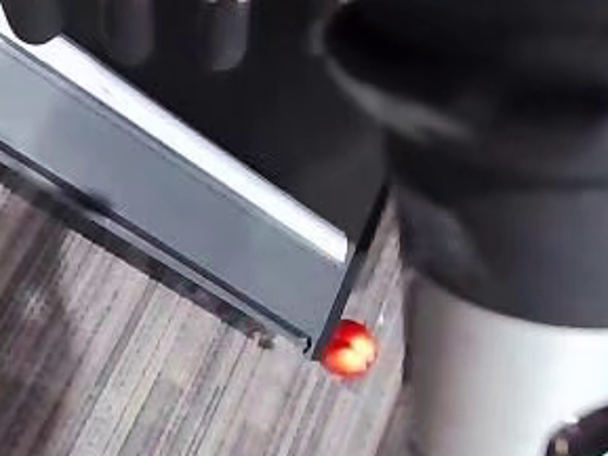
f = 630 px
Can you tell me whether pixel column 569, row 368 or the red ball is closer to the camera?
Pixel column 569, row 368
